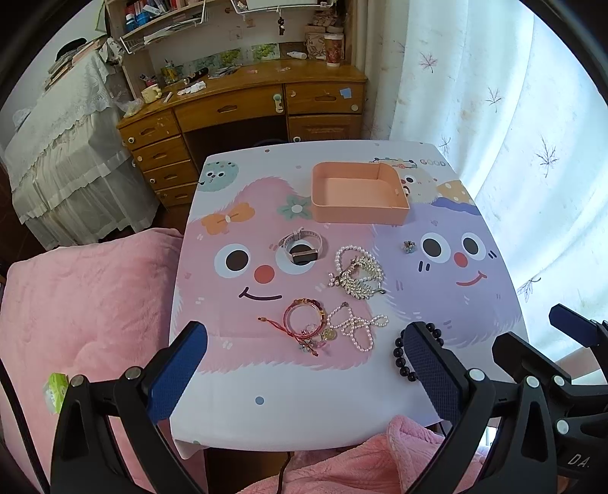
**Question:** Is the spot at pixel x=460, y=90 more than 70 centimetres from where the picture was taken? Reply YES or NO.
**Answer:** NO.

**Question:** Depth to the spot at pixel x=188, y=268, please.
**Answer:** Approx. 39.7 centimetres.

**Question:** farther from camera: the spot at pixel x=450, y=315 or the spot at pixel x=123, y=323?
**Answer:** The spot at pixel x=123, y=323.

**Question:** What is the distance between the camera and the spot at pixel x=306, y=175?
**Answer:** Approx. 50.1 centimetres.

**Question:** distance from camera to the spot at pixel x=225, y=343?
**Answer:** Approx. 32.9 centimetres.

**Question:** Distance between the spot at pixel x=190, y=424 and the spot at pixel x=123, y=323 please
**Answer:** Approx. 38.6 centimetres.

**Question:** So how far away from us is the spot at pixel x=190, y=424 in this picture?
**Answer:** Approx. 26.2 centimetres.

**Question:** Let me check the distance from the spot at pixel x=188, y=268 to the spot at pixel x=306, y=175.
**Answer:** Approx. 31.7 centimetres.

